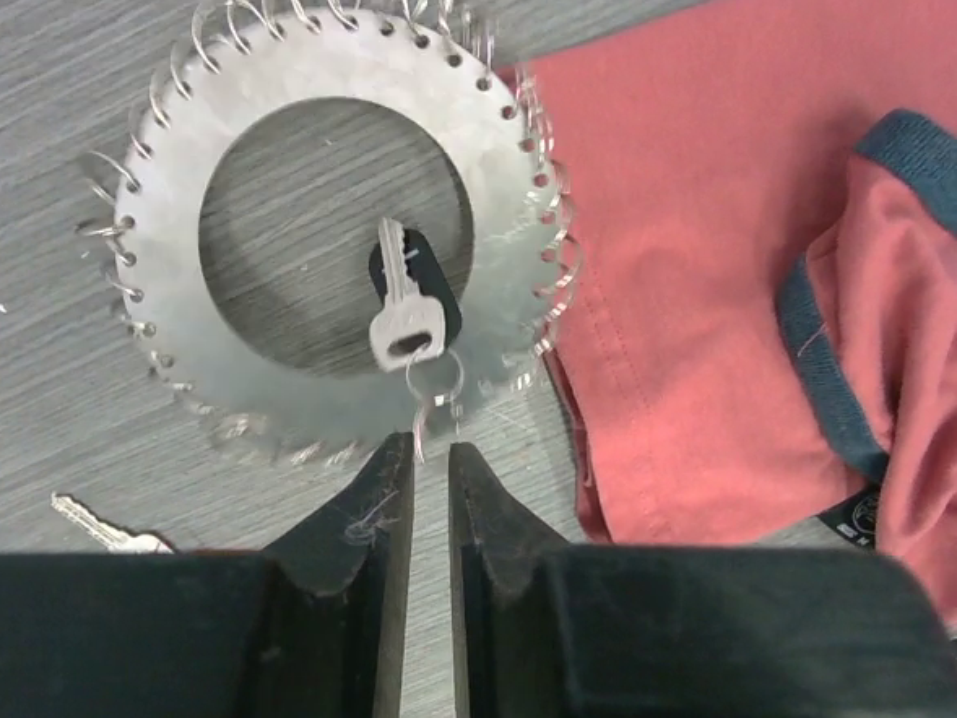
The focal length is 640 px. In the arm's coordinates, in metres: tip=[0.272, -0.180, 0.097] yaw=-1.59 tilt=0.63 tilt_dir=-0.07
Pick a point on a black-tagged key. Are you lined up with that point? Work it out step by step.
Black-tagged key: at (424, 268)
Where the gripper would land if lowered vertically: (421, 370)
Error right in the picture ~ 0.001 m
Error up in the picture ~ 0.035 m
Picture right, in the arm's axes = (cos(yaw), sin(yaw)) = (cos(-1.59), sin(-1.59)) = (-0.019, -1.000)
Picture up, in the arm's axes = (-sin(yaw), cos(yaw)) = (1.000, -0.019)
Move = error right * picture right + error up * picture up = 0.001 * (-0.019, -1.000) + 0.035 * (1.000, -0.019) = (0.035, -0.002) m
New position = tip + move = (0.272, -0.180) + (0.035, -0.002) = (0.307, -0.182) m
Length of the move = sqrt(0.035**2 + (-0.002)**2) = 0.035 m
Lined up (within 0.02 m)? 0.035 >= 0.02, so no
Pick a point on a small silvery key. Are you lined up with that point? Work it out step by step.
Small silvery key: at (117, 540)
Where the gripper would land if lowered vertically: (421, 370)
Error right in the picture ~ -0.118 m
Error up in the picture ~ -0.071 m
Picture right, in the arm's axes = (cos(yaw), sin(yaw)) = (cos(-1.59), sin(-1.59)) = (-0.019, -1.000)
Picture up, in the arm's axes = (-sin(yaw), cos(yaw)) = (1.000, -0.019)
Move = error right * picture right + error up * picture up = -0.118 * (-0.019, -1.000) + (-0.071) * (1.000, -0.019) = (-0.069, 0.119) m
New position = tip + move = (0.272, -0.180) + (-0.069, 0.119) = (0.203, -0.061) m
Length of the move = sqrt((-0.069)**2 + 0.119**2) = 0.138 m
Lined up (within 0.02 m)? 0.138 >= 0.02, so no
